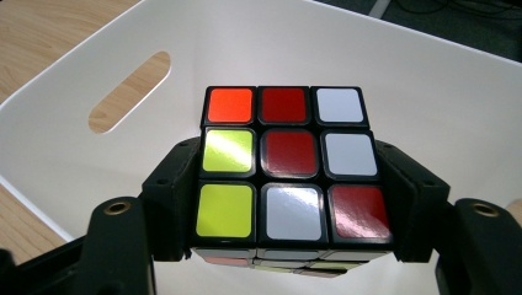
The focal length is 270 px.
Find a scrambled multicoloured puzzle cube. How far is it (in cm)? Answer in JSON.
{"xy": [291, 210], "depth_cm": 8.0}
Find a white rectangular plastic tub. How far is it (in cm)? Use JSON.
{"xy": [442, 89], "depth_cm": 16.7}
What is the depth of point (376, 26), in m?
0.163
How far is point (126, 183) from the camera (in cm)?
22.3
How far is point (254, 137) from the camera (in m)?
0.093
